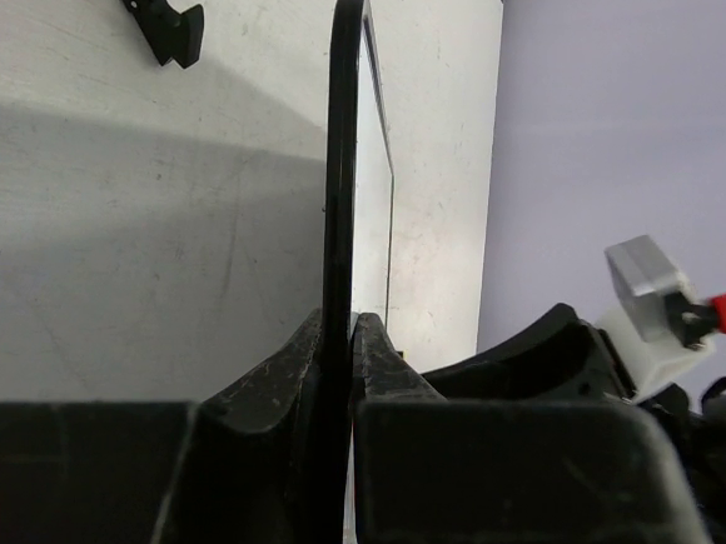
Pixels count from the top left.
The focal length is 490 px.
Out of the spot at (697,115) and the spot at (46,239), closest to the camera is the spot at (46,239).
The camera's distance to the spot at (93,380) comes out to 25 centimeters.
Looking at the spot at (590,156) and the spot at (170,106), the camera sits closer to the spot at (170,106).
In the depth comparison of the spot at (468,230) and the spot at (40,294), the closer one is the spot at (40,294).
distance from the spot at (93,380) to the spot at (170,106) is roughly 15 centimeters
